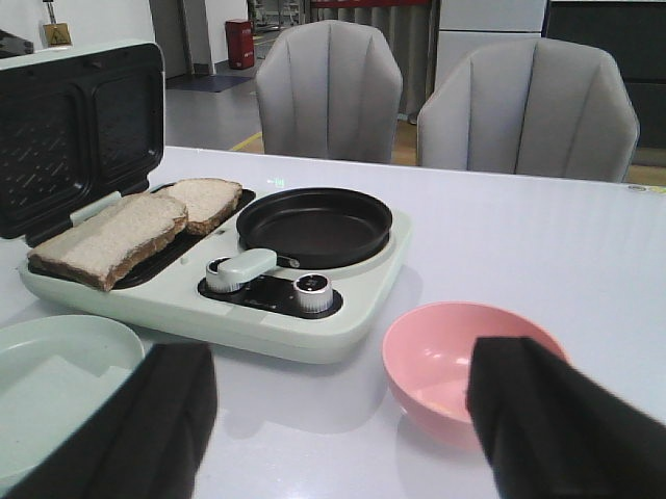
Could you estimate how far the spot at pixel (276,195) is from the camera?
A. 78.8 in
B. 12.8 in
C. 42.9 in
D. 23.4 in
D. 23.4 in
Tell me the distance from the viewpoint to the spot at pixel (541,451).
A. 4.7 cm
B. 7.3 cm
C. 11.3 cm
B. 7.3 cm
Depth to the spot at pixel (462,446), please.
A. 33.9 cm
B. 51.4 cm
A. 33.9 cm
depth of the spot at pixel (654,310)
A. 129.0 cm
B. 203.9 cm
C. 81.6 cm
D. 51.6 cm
D. 51.6 cm
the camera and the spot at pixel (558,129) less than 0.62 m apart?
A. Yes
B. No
B. No
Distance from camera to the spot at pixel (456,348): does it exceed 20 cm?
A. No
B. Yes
B. Yes
